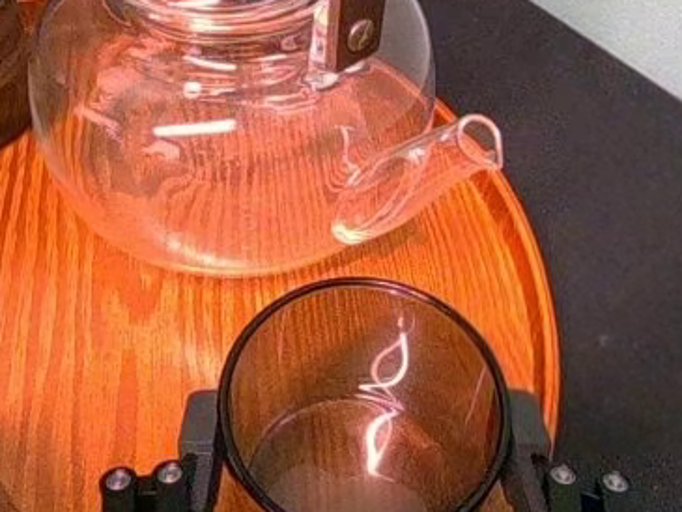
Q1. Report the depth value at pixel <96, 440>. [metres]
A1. Around 0.222 m.

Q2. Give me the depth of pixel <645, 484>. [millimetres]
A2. Around 223 mm.

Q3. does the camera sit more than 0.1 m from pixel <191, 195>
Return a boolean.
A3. True

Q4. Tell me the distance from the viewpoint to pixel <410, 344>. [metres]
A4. Around 0.196 m.

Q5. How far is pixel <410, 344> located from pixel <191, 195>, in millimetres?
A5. Around 82 mm.

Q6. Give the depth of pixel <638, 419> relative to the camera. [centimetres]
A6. Around 23.6 cm.

